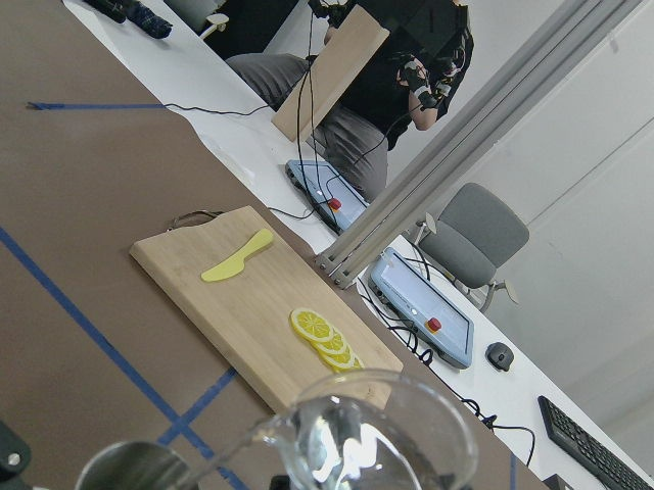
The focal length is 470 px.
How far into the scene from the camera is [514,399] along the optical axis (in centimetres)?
113.9

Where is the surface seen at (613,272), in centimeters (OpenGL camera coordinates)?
(145.3, -14.6, -240.2)

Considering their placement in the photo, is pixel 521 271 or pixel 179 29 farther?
pixel 521 271

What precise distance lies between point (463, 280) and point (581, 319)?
0.722 m

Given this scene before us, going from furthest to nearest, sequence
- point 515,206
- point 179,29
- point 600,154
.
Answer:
point 515,206 → point 600,154 → point 179,29

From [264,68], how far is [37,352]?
4.438ft

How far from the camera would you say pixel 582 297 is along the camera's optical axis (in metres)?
2.486

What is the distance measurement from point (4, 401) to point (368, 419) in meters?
0.294

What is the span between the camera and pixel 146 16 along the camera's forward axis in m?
1.209

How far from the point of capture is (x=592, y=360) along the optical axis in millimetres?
2562

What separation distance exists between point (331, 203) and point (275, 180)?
0.145 metres

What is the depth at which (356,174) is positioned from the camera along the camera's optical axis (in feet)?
4.975

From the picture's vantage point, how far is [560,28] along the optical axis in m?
0.552

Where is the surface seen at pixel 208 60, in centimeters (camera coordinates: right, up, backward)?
(-35.4, 54.3, -140.2)

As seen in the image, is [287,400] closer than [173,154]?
Yes

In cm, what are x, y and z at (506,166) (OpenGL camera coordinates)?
(91.2, 39.2, -241.9)

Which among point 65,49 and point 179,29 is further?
point 179,29

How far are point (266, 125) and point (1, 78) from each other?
0.808 meters

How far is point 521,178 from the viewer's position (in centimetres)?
241.2

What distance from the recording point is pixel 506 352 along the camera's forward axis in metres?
1.225

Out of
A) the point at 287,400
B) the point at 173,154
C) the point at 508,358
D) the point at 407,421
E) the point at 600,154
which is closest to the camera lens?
the point at 407,421

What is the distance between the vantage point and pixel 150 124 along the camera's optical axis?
2.375ft

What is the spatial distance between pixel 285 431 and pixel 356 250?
556 mm
